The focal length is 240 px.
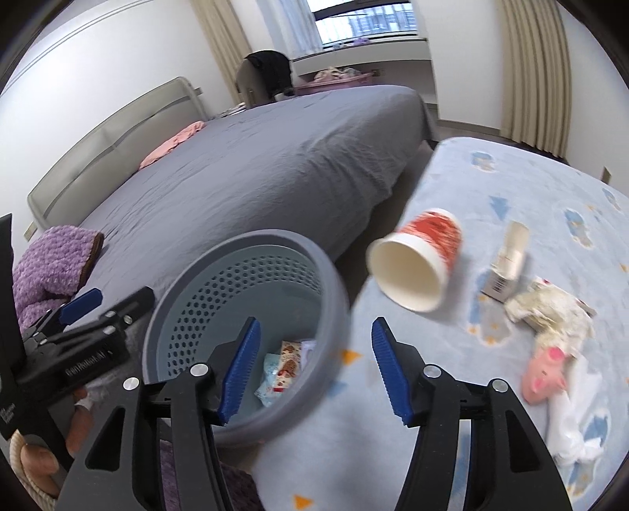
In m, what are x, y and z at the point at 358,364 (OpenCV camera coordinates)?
(0.035, 0.079, 0.188)

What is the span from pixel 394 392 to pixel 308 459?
12.7 centimetres

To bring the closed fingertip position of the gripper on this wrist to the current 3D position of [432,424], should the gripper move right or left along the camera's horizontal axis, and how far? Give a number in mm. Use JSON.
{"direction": "right", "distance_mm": 31}

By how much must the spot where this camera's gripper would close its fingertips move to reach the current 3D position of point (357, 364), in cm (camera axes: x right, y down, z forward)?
(3.3, 4.3, 5.9)

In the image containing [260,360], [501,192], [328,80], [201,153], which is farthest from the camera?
[328,80]

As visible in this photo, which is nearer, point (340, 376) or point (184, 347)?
point (340, 376)

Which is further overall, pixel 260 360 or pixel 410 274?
pixel 260 360

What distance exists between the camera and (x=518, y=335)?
153 millimetres

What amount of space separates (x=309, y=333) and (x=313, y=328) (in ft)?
0.066

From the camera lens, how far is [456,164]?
33.9 centimetres

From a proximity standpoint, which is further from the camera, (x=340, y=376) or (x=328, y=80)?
(x=328, y=80)

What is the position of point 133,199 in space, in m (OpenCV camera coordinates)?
(-0.801, -0.300, 0.803)

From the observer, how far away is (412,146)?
822mm

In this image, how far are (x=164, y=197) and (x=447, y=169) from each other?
2.262 ft

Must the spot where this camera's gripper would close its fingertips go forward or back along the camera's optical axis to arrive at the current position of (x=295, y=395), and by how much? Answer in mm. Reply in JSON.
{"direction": "forward", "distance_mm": 32}

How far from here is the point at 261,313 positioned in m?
0.415

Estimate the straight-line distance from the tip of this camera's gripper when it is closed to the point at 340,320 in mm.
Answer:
74

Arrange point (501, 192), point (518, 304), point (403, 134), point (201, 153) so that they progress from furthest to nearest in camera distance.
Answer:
point (201, 153) > point (403, 134) > point (501, 192) > point (518, 304)

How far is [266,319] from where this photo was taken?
1.400 feet

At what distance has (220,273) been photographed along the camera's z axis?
0.350m

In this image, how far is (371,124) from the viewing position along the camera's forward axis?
59.1 cm

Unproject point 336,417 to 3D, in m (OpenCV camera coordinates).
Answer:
(0.016, 0.116, 0.163)

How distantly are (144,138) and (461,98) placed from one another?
8.495 feet

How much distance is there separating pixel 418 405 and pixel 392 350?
0.029m

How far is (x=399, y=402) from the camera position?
2.76 inches

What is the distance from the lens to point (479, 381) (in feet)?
0.474

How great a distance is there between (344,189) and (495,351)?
0.486 m
